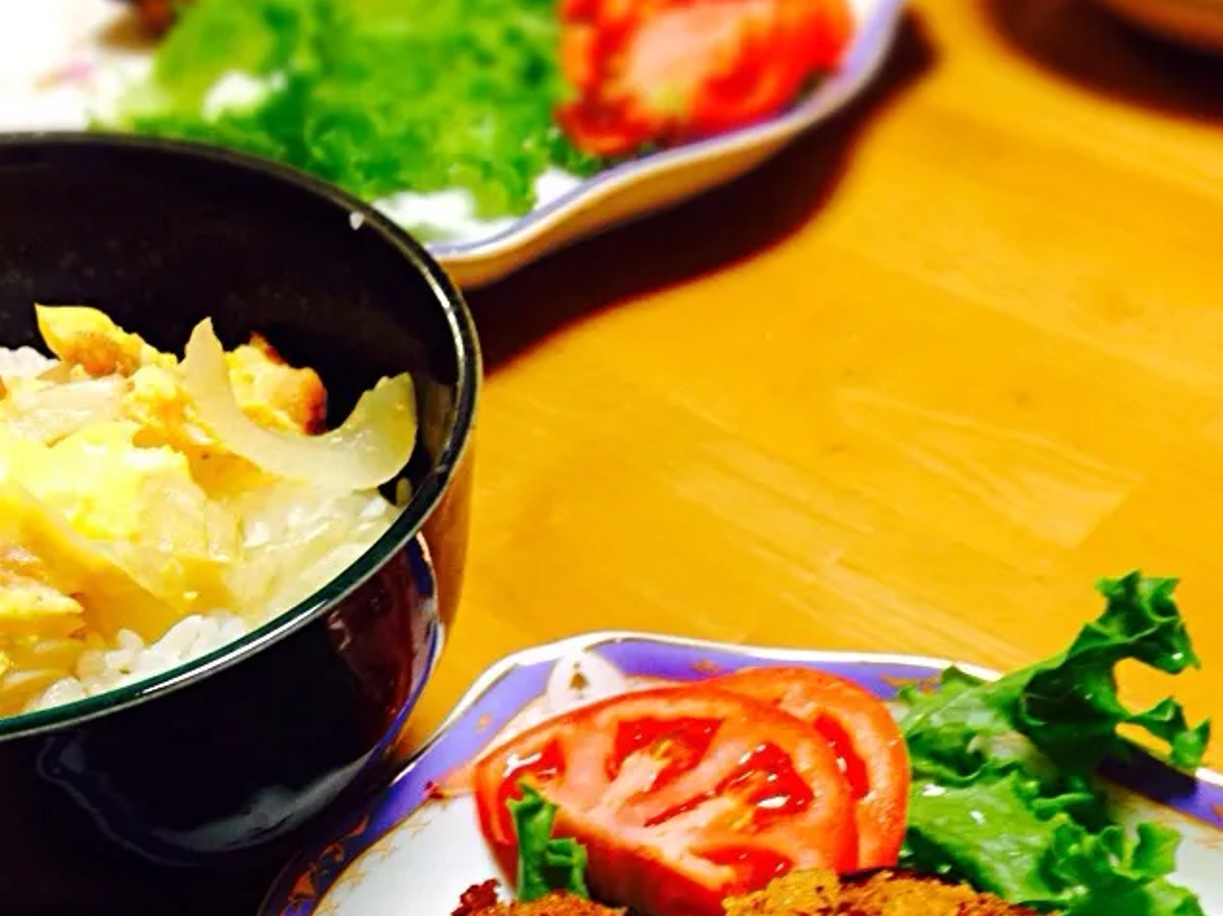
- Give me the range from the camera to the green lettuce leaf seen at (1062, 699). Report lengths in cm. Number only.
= 44
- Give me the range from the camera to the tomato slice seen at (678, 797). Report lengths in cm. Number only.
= 43
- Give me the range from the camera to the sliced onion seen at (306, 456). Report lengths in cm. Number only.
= 45
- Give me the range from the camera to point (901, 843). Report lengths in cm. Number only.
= 43
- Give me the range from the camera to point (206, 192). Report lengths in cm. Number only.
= 47
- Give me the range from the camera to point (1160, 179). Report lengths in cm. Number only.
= 64
